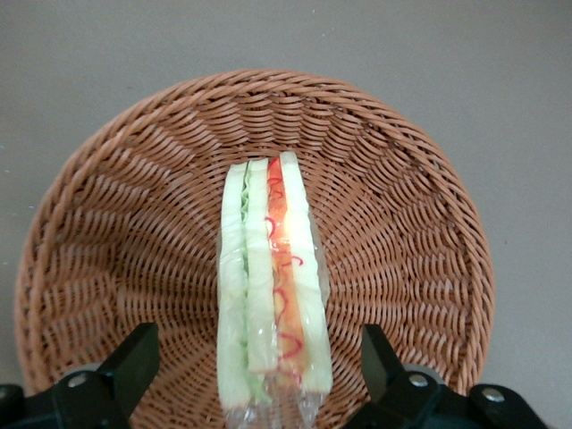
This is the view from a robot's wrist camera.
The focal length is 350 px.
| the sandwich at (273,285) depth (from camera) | 16.5 cm |
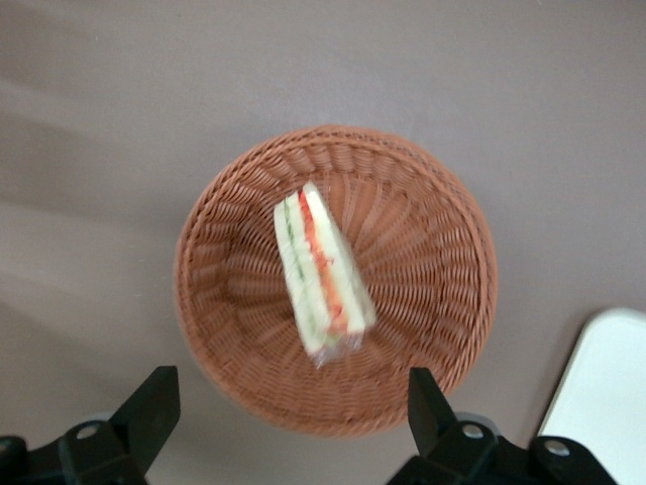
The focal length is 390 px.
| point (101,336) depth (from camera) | 42.8 cm |
